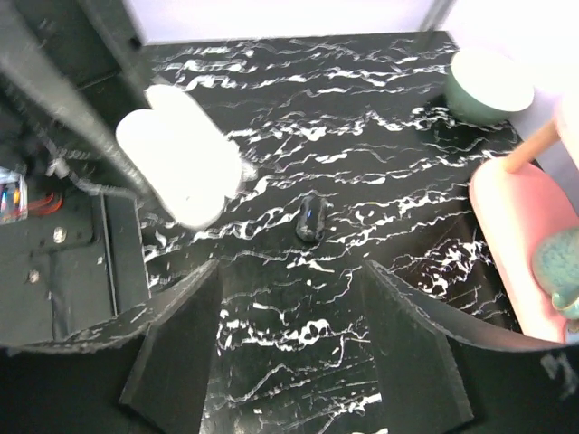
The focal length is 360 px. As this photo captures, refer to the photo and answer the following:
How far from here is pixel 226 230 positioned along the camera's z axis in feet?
1.579

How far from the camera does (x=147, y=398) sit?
74 millimetres

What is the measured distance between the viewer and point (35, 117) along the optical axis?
193 millimetres

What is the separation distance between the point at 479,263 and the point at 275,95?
42.6 centimetres

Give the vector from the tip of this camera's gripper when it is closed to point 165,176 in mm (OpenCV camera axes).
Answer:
(-58, -40, 16)

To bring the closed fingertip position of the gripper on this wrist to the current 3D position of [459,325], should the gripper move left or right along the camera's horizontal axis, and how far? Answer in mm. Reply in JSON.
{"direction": "right", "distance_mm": 38}

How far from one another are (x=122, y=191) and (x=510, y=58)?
76.5 cm

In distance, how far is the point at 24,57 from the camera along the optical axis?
16.8cm

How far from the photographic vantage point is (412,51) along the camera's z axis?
2.428ft

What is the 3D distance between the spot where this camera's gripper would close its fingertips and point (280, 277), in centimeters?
32.1

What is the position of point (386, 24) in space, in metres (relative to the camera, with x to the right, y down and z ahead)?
(0.205, -0.430, 0.770)

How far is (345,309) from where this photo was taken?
462 mm

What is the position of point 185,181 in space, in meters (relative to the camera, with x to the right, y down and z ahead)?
(-0.050, -0.019, 0.166)

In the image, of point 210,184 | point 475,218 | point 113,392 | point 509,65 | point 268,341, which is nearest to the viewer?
point 113,392

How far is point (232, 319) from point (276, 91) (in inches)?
15.45

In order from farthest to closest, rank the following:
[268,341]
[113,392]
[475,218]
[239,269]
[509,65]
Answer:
[509,65] → [475,218] → [239,269] → [268,341] → [113,392]

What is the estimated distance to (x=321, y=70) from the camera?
0.661 meters

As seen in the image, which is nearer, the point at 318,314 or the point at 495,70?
the point at 318,314

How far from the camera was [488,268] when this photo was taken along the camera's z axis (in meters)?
0.532

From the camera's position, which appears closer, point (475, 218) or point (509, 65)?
point (475, 218)

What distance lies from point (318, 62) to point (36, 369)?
70.4cm

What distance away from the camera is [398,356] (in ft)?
0.314

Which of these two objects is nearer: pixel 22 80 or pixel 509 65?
pixel 22 80

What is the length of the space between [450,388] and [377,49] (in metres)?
0.773

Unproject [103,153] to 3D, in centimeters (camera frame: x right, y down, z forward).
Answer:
(-9.4, -3.3, 17.4)

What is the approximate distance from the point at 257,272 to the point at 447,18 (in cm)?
73.5

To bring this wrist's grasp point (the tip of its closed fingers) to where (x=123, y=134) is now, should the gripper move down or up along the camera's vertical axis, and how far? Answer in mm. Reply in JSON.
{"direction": "up", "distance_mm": 61}
